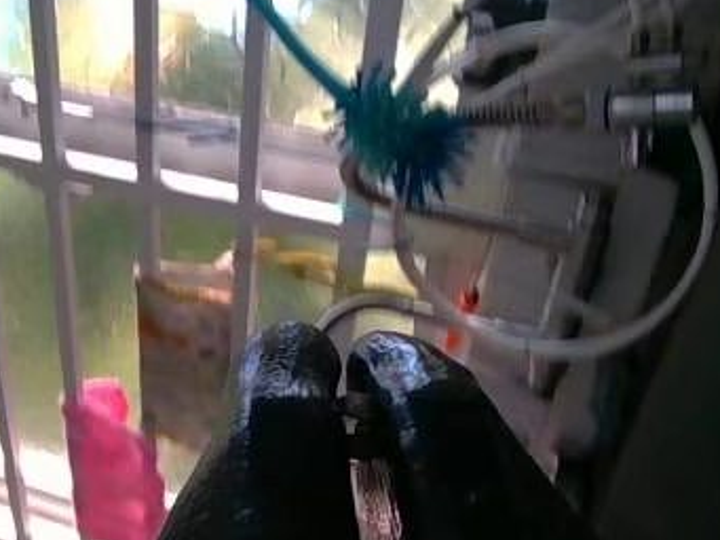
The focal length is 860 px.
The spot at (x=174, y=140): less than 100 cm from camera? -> Yes
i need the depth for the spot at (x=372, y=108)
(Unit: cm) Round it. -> 49 cm
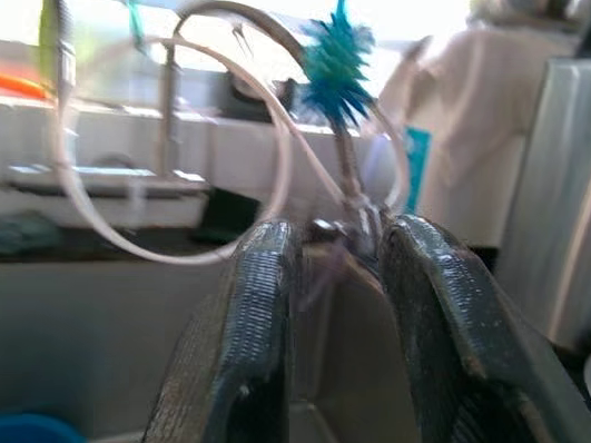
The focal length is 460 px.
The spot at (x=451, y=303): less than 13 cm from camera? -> Yes
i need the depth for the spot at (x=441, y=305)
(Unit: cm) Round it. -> 6 cm
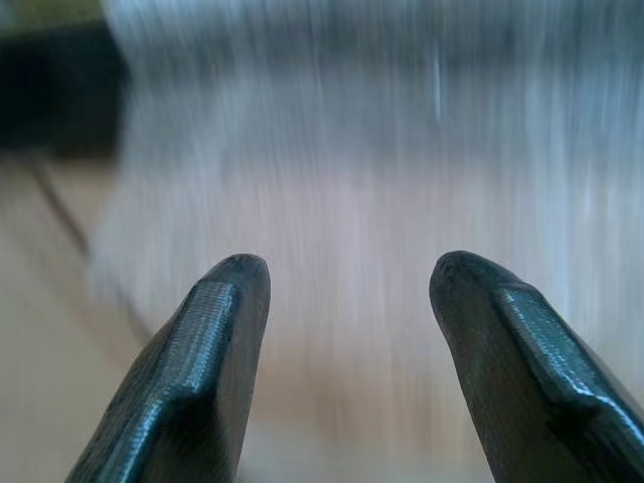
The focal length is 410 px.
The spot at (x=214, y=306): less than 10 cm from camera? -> Yes
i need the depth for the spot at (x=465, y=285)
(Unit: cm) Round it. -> 9 cm
